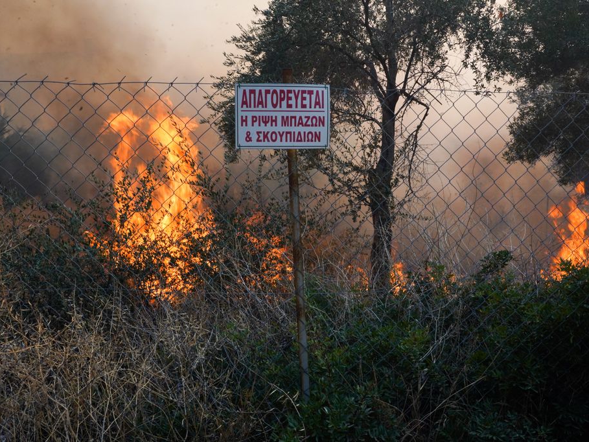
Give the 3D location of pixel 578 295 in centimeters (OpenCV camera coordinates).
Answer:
(162, 43, 347)

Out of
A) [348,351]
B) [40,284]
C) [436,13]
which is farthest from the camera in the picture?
[436,13]

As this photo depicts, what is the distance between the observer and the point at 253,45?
10342mm

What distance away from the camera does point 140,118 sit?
3.10m

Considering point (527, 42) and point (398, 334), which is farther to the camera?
point (527, 42)

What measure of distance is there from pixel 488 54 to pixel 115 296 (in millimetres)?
8690

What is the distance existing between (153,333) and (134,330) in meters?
0.47

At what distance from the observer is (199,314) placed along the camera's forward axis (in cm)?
381

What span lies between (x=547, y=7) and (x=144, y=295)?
33.5 feet

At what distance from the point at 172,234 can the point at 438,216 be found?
2.07 meters

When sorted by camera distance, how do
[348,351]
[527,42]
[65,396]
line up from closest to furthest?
[65,396]
[348,351]
[527,42]

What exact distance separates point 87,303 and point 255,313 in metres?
1.29

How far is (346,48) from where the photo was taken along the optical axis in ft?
33.5

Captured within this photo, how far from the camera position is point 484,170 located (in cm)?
338

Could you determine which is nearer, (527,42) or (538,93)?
(538,93)

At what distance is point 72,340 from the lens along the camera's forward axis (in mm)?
3075

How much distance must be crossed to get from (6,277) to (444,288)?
113 inches

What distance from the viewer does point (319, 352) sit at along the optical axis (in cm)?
325

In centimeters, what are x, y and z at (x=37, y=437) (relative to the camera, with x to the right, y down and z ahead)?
(-117, 99, 279)

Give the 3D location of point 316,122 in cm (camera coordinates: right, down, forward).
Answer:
(10, -47, 290)

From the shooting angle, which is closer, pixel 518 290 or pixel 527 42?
pixel 518 290

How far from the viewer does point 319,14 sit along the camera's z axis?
9.69 m

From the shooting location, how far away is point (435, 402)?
10.7ft
